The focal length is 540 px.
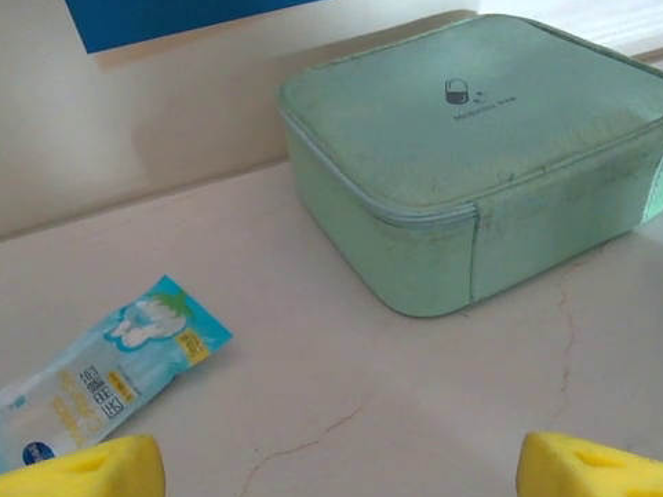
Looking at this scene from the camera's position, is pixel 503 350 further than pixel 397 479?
Yes

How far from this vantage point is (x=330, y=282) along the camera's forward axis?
0.399 metres

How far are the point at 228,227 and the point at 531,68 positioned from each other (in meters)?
0.275

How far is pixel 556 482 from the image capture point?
0.077 meters

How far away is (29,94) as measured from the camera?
0.454 meters

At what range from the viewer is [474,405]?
31.0 centimetres

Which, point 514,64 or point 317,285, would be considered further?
point 514,64

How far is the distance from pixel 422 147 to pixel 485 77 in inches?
4.44

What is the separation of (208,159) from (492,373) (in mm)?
349

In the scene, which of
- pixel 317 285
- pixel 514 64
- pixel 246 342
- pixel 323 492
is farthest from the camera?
pixel 514 64

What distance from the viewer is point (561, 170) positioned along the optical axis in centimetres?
33.1

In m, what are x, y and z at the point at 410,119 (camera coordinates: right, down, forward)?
(0.056, -0.092, 0.388)

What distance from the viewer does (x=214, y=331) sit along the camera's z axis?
0.352 meters

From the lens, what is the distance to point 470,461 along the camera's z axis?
11.25 inches

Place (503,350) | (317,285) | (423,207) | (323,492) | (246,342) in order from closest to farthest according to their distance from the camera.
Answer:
(323,492), (423,207), (503,350), (246,342), (317,285)

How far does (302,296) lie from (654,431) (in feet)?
0.752

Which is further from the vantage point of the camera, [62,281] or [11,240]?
[11,240]

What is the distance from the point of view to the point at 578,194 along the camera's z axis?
34.4 centimetres

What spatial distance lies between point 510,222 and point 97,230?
0.352 meters

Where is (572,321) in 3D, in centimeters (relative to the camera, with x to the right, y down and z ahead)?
(15.5, 4.7, 34.7)

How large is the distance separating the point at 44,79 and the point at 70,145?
62 millimetres

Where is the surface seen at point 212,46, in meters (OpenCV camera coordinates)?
(-0.104, -0.178, 0.478)

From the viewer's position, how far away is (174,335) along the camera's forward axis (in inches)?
13.82
